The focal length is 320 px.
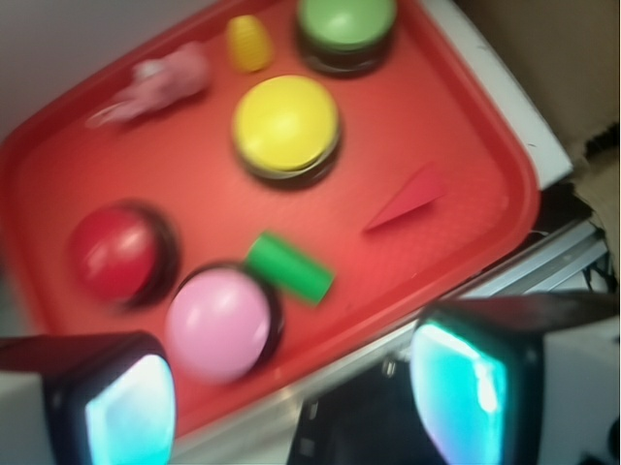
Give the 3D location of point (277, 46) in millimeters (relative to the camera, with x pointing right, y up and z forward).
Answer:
(-16, 167, 273)

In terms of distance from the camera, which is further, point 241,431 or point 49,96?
point 49,96

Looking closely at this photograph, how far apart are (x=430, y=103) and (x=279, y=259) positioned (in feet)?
0.59

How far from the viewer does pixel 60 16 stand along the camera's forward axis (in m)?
0.22

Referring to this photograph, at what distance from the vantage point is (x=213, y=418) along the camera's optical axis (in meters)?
0.23

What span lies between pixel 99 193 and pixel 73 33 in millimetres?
133

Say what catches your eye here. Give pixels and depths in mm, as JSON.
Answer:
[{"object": "wedge", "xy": [407, 198], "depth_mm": 223}]

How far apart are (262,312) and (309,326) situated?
0.04m

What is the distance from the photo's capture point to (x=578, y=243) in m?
0.23

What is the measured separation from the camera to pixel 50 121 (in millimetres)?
276

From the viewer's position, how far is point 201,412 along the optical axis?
0.23m

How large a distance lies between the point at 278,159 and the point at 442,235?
13.8 cm

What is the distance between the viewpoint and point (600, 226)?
0.722ft

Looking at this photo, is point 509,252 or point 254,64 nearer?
point 509,252

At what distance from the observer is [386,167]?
9.99 inches

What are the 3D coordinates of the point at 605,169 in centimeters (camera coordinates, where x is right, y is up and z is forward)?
(25.3, 5.5, 23.3)

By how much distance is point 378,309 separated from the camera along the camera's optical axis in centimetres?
23.4
